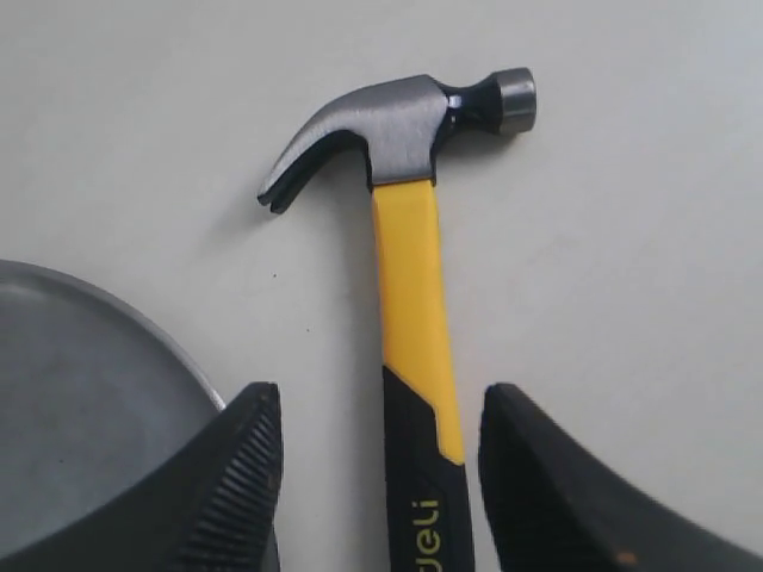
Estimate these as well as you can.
For a straight-on approach to the hammer, what lateral and vertical repositioning does the gripper need first, in centimeters? No need to be exact. Digits only. Positive means right and down. -> (1, -4)
Along the approach direction, how far must the gripper still advance to reach the hammer, in centimeters? No need to be exact. Digits only. -> 12
